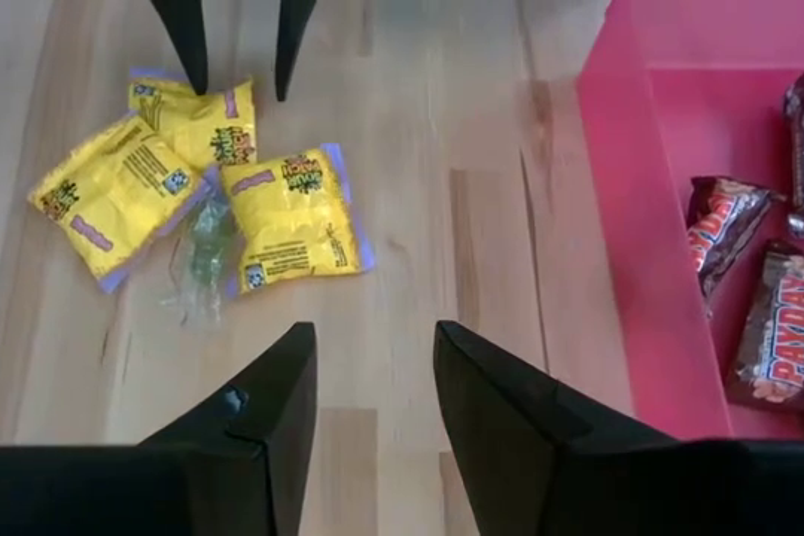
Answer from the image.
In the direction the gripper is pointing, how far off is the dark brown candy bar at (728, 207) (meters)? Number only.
0.141

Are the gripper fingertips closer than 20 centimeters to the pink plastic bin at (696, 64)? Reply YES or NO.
NO

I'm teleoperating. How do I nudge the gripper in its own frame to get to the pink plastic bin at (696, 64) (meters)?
right 0.216, up 0.069 and forward 0.236

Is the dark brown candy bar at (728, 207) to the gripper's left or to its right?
right

